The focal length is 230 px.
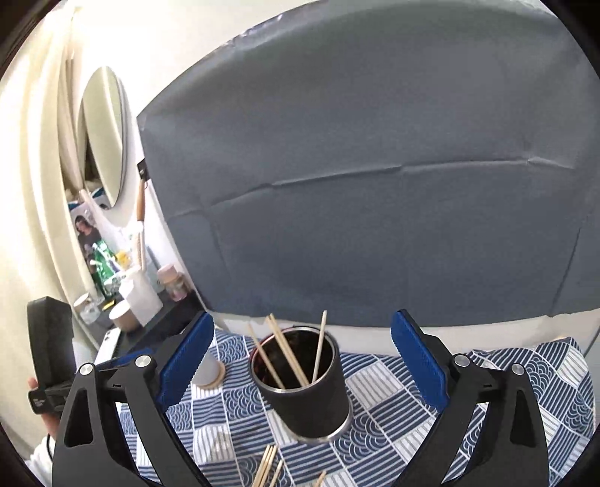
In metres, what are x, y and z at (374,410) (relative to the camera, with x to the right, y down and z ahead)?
(0.116, 0.248, 0.281)

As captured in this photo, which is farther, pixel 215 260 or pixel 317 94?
pixel 215 260

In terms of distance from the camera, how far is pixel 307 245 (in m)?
0.405

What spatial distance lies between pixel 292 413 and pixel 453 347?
31.6 centimetres

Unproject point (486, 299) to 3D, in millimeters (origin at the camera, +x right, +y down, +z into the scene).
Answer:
(333, 89, 307)

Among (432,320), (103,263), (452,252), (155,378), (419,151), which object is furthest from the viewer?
(103,263)

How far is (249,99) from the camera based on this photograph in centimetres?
31.8

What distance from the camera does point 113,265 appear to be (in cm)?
73.8

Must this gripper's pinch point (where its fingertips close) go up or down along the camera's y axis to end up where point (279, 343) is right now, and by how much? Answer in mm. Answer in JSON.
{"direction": "down", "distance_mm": 82}

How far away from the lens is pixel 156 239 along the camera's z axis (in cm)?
63.2

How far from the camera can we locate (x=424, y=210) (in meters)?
0.296

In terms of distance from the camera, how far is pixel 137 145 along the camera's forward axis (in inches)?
19.21

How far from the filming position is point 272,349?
27.3 cm

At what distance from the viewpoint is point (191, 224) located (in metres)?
0.513

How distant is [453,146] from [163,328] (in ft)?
2.472

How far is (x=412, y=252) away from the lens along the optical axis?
333 mm

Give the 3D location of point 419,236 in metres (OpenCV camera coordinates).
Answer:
(0.181, -0.020, 0.316)

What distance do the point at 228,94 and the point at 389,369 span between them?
0.557 m

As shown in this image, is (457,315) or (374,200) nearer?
(374,200)

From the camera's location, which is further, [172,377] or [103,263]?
[103,263]

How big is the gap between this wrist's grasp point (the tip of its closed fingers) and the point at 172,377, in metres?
0.080

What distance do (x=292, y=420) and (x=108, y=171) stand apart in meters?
0.986

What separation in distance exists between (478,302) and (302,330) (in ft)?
1.049

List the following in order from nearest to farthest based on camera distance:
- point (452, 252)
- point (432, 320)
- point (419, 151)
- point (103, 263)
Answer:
point (419, 151) < point (452, 252) < point (432, 320) < point (103, 263)

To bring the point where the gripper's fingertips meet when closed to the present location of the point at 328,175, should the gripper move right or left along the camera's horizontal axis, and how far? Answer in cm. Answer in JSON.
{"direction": "right", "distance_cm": 4.2}

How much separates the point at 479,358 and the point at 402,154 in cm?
36.4

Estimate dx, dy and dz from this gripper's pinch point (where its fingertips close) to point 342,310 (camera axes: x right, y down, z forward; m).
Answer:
(0.084, 0.086, 0.318)
